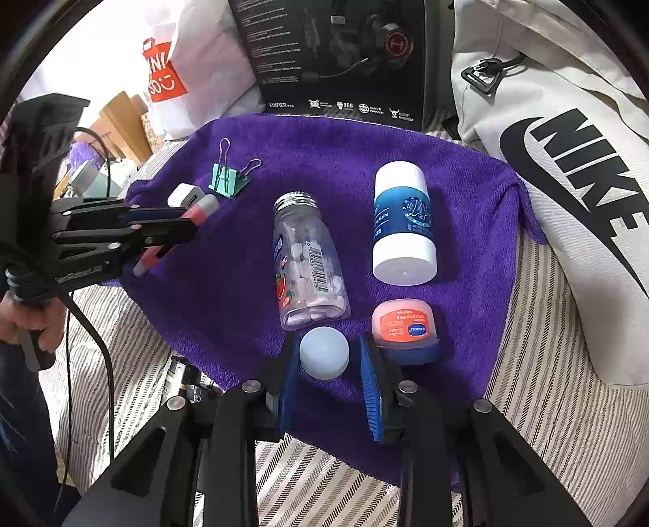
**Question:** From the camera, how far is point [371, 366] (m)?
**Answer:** Around 0.089 m.

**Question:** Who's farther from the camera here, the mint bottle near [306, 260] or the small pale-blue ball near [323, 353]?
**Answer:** The mint bottle, I'd say.

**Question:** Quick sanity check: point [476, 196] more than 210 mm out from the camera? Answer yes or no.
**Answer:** No.

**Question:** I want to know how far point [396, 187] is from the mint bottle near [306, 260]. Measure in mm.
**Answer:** 67 mm or so.

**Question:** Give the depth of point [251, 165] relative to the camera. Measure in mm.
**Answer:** Around 221 mm.

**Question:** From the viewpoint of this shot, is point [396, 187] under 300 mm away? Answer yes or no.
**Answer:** Yes.

